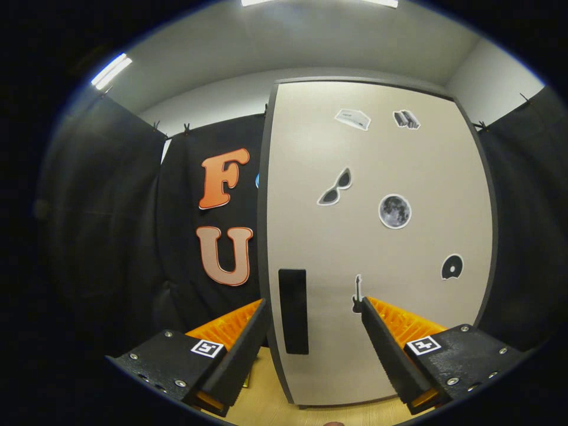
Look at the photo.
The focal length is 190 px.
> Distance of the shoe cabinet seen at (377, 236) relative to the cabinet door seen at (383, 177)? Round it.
11 centimeters
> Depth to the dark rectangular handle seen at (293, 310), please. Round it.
28 centimeters
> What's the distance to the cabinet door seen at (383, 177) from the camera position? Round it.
28 centimeters
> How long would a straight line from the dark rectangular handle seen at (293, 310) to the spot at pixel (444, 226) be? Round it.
31 centimeters
